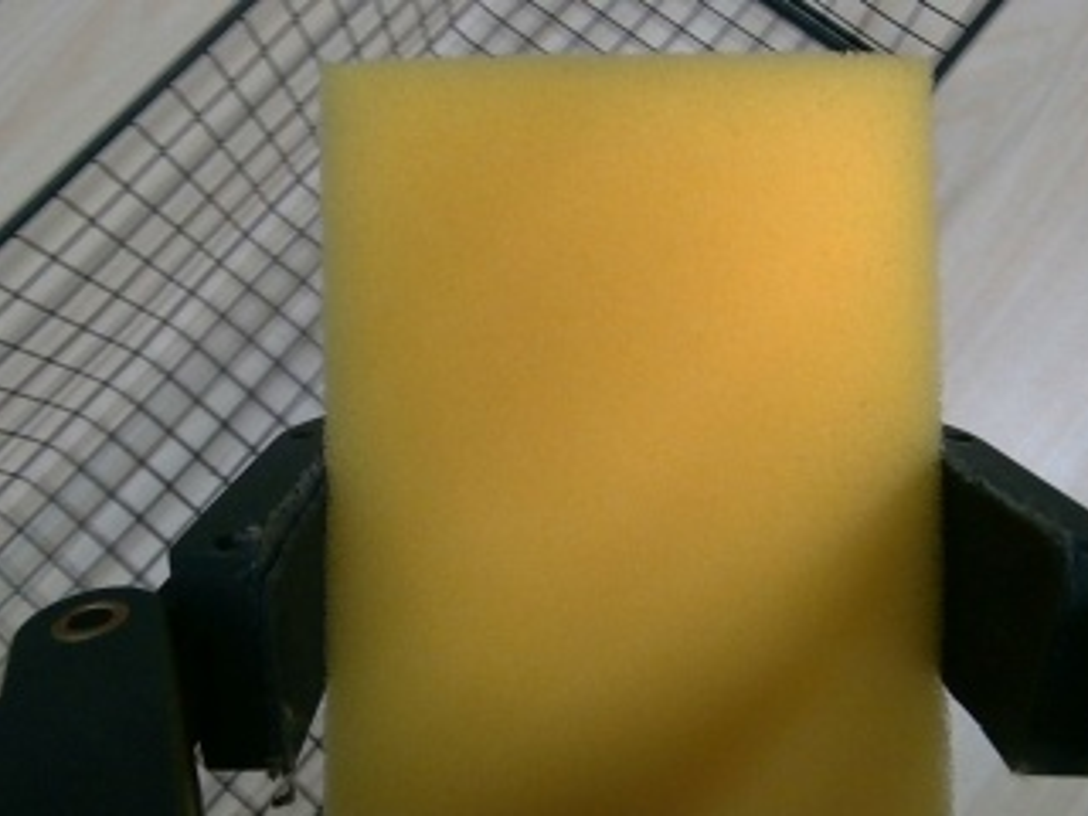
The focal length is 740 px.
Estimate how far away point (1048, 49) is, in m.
0.262
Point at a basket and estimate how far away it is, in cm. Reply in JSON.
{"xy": [39, 341], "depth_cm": 24.5}
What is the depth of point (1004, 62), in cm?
26.1
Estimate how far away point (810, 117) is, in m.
0.070
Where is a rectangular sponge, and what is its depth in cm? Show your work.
Pixel: (627, 443)
Endpoints: (327, 440), (936, 434)
Size in pixels = sqrt((936 - 327)^2 + (440 - 434)^2) = 609 px
Physical size ≈ 6.4 cm
Distance from the camera = focal length * physical size / size in pixels = 740 * 6.4 / 609 = 7.8 cm
